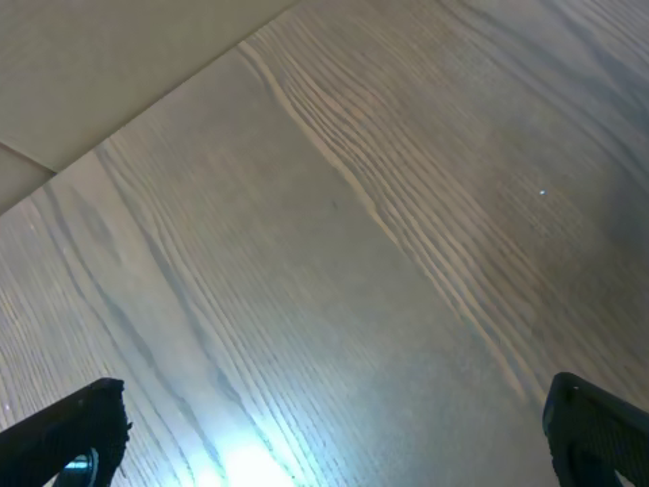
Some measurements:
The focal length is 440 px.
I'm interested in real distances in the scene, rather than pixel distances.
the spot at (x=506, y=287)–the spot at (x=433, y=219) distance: 8.5 centimetres.
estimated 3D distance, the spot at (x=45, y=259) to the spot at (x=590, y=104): 55.5 centimetres.
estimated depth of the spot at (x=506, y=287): 36.9 centimetres.
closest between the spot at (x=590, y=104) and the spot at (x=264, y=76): The spot at (x=590, y=104).
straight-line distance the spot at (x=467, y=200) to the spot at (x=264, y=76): 25.0 centimetres.
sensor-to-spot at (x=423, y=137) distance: 42.0 centimetres.
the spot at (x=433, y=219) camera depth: 39.6 centimetres.
